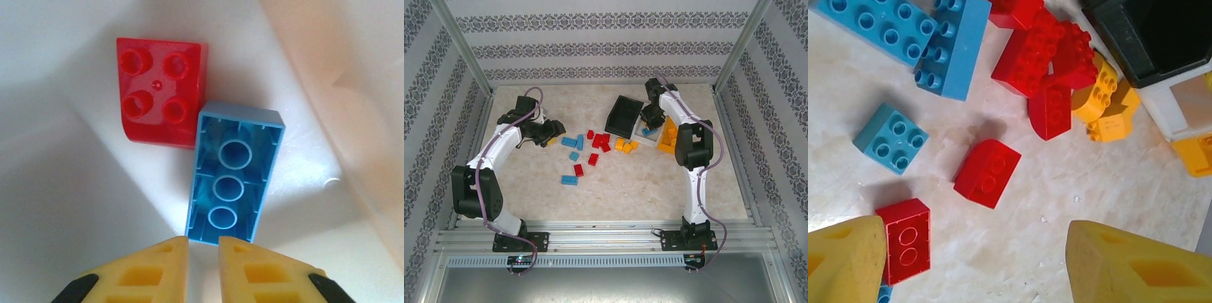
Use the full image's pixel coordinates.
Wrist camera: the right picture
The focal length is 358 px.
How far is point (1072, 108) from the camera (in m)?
0.335
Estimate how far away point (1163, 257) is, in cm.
7.1
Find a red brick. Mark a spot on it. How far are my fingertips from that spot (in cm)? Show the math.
Where the fingertips would meet: pixel (977, 235), depth ≈ 9.4 cm
Red brick: pixel (905, 240), depth ≈ 23.5 cm
Ahead = object depth - fingertip depth = 23.5 - 9.4 = 14.1 cm
Right of the fingertips ≈ -4.6 cm
Down from the fingertips ≈ 5.5 cm
Total distance = √(ahead² + right² + down²) = √(14.1² + (-4.6)² + 5.5²) = 15.8 cm
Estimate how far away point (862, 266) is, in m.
0.077
